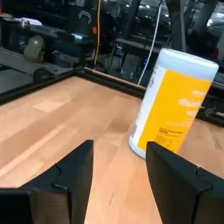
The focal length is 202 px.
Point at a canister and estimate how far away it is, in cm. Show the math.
Location: (173, 103)
Edge pixels: (144, 97), (195, 116)
Apparent span = sqrt((195 - 144)**2 + (116 - 97)**2) = 54 px
True span ~ 10.0 cm
Depth = focal length * true span / apparent span = 202 * 10.0 / 54 = 37.4 cm
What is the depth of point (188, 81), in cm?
33.4
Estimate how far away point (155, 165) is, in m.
0.091
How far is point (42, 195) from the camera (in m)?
0.039
